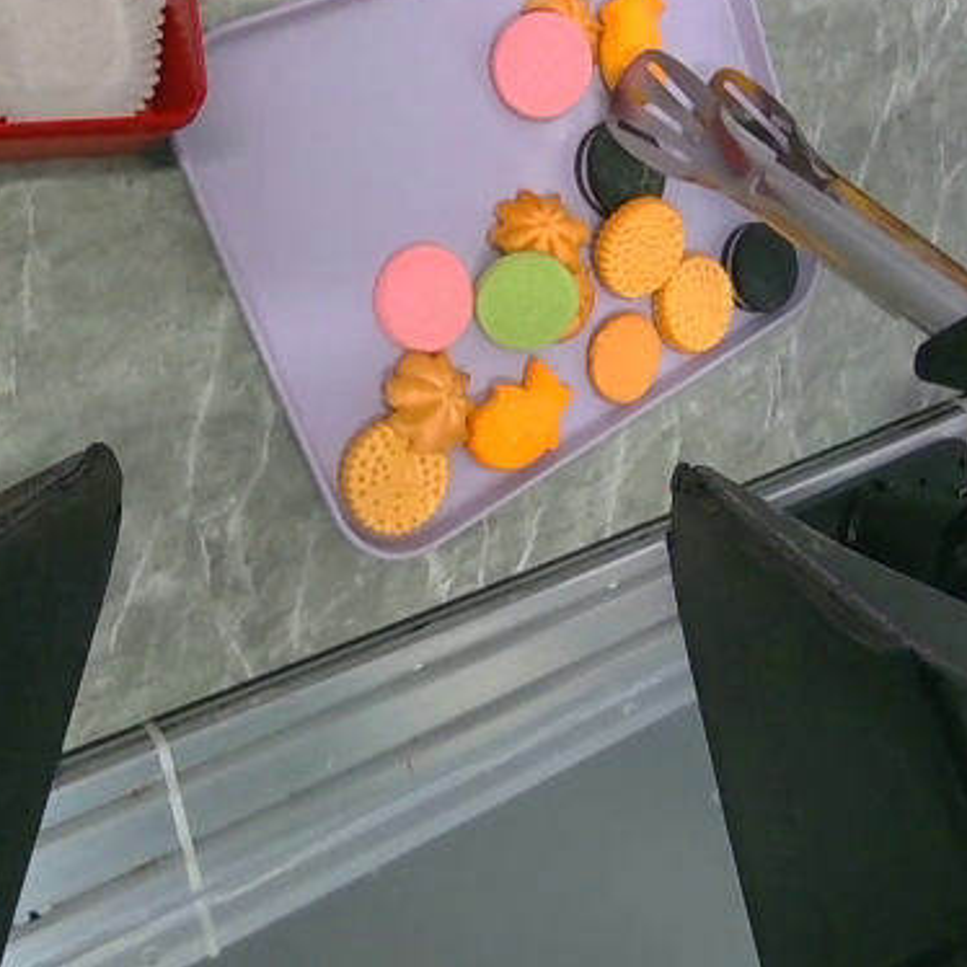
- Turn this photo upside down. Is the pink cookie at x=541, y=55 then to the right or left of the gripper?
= left
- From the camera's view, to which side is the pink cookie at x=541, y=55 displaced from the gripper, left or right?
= right
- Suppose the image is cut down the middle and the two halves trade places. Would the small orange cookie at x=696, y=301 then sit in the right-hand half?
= no
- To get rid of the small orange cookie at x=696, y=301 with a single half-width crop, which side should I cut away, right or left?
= right
